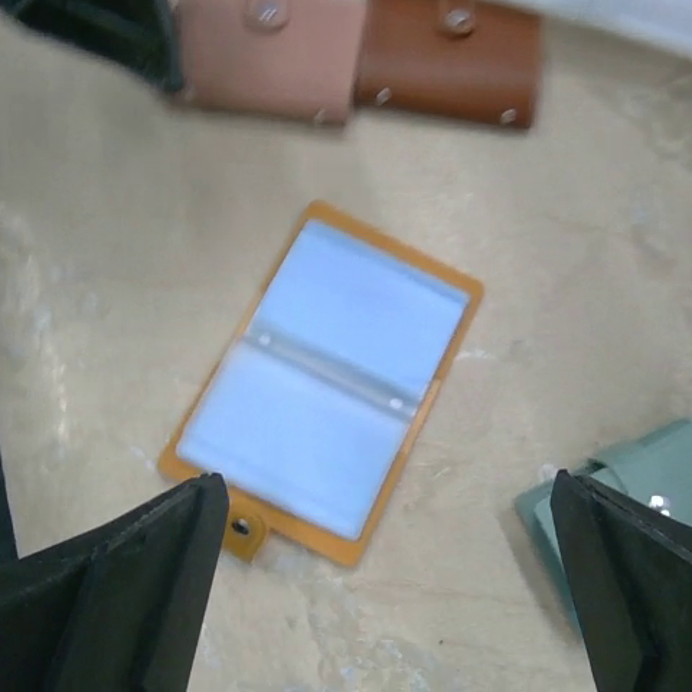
> Is the card holder near (x=303, y=421) to your left, gripper-wise? Reply YES or NO.
YES
> Is the darker brown wallet to your left, gripper-wise? Reply YES or NO.
NO
> Say the depth of the darker brown wallet. In cm, please. No need to be exact.
36 centimetres
> Moving forward 29 centimetres along where it's aimed, does the hand stay short of the card holder near (x=303, y=421)? Reply YES or NO.
NO
